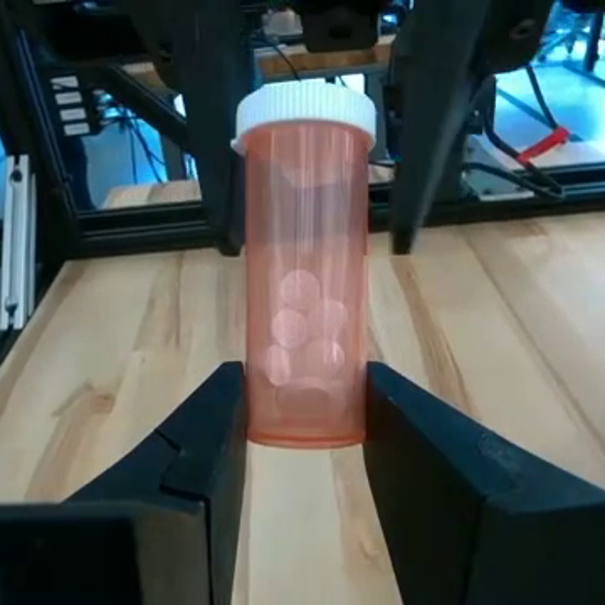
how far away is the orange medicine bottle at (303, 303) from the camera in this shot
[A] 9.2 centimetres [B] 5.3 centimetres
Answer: A
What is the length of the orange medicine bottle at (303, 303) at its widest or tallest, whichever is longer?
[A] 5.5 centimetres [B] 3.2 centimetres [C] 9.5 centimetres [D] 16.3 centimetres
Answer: A
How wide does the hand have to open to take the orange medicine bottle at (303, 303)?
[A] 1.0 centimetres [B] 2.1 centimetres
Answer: B
